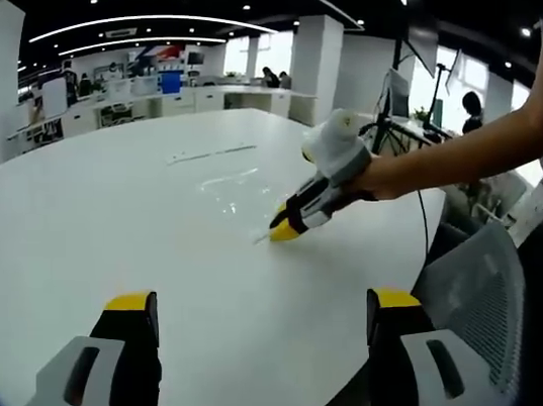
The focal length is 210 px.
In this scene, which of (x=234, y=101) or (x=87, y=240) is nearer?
(x=87, y=240)

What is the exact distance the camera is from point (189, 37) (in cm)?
499.8

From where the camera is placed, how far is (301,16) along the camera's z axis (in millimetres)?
3520

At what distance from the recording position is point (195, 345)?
187 millimetres

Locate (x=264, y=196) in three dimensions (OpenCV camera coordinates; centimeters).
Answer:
(-1.6, -1.4, 47.2)

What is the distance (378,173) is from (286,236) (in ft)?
0.552

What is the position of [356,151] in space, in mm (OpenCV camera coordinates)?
(103, -61, 240)

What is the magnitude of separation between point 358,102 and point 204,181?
17.050 ft

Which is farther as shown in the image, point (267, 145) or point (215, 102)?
point (215, 102)

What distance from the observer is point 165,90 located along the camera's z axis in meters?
2.124

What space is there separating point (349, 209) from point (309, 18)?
203.05 inches

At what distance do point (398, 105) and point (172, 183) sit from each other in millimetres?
1066

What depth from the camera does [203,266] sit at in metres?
0.289

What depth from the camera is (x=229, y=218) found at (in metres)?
0.391

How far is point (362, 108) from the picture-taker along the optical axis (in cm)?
448.9

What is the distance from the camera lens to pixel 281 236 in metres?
0.338

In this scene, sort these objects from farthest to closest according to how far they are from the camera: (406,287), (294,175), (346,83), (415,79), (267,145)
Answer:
(346,83) > (415,79) > (267,145) > (294,175) > (406,287)

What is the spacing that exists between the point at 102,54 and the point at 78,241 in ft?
23.326

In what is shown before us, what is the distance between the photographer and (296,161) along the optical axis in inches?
26.50

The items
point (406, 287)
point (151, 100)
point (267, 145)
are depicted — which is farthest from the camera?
point (151, 100)

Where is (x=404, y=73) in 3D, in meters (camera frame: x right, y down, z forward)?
(2.939, -2.737, 3.306)

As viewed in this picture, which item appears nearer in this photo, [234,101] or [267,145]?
[267,145]

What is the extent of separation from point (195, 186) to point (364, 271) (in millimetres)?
400
